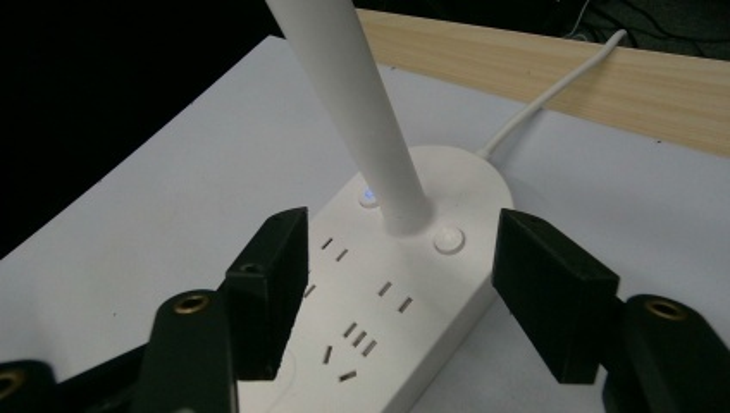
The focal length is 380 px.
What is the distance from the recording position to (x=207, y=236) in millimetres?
283

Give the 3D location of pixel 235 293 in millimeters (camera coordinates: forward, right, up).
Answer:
(70, -24, -16)

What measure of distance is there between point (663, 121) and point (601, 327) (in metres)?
0.228

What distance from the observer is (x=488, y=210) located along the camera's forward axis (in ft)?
0.585

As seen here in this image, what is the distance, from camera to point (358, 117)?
12.9 cm

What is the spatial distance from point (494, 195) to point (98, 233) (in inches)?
13.55

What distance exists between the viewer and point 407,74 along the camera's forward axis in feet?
1.016

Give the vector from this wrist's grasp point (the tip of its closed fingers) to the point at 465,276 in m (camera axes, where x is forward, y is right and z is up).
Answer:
(0.051, 0.035, -0.024)

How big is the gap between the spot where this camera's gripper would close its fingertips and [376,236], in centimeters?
8.0

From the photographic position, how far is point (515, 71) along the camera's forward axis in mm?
298

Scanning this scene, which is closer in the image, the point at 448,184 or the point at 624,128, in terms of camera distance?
the point at 448,184

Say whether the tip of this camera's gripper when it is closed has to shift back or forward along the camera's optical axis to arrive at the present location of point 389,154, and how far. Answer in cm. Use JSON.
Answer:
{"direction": "forward", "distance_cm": 3.3}

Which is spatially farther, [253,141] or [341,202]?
[253,141]

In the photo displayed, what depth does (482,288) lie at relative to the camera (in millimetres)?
163

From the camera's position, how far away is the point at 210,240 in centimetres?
28.0

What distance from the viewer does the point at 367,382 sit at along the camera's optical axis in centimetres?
15.3

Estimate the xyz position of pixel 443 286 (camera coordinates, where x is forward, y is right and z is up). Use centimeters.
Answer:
(16.5, 3.5, -3.5)

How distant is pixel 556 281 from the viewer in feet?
0.246

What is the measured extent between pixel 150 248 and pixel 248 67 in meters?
0.226

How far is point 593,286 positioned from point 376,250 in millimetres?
125

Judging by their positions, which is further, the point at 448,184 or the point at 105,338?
the point at 105,338

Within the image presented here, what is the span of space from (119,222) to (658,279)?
0.391 m

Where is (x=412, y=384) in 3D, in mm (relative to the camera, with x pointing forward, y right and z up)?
(154, 20, -74)

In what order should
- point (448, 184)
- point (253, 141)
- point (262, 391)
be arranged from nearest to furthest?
point (262, 391) < point (448, 184) < point (253, 141)

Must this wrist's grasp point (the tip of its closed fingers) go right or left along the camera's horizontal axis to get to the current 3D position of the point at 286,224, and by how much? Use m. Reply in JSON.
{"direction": "left", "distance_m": 0.028}

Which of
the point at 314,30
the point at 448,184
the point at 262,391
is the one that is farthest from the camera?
the point at 448,184
